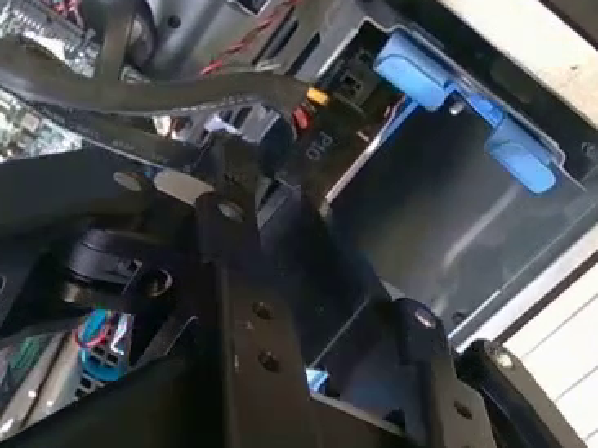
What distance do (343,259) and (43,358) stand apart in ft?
0.625

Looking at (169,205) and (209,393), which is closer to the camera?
(209,393)

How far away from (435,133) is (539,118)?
0.094m

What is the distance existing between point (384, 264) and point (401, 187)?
3.3 centimetres

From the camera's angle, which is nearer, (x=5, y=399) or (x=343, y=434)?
(x=343, y=434)

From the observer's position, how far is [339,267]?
0.421ft

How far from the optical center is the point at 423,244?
0.210m

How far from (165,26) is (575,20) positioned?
0.635 feet

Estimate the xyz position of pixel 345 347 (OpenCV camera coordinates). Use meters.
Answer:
(0.008, 0.022, 0.118)

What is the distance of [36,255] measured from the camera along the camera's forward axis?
0.292 feet

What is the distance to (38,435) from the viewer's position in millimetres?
66

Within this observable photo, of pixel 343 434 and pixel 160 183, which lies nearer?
pixel 343 434

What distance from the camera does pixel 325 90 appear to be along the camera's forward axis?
143 mm

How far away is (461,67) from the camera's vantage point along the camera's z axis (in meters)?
0.142

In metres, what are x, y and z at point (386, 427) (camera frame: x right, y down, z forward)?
(0.012, 0.029, 0.093)

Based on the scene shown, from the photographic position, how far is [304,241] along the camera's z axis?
0.139 meters

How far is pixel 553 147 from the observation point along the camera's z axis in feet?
0.486

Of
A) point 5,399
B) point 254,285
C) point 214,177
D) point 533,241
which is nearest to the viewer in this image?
point 254,285

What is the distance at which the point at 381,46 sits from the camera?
0.146m

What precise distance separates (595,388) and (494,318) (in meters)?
0.274

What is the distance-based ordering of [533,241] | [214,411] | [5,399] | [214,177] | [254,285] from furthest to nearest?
[5,399], [533,241], [214,177], [254,285], [214,411]

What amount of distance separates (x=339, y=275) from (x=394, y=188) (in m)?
0.123

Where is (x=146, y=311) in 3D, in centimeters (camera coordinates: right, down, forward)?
(-2.5, 1.4, 10.5)
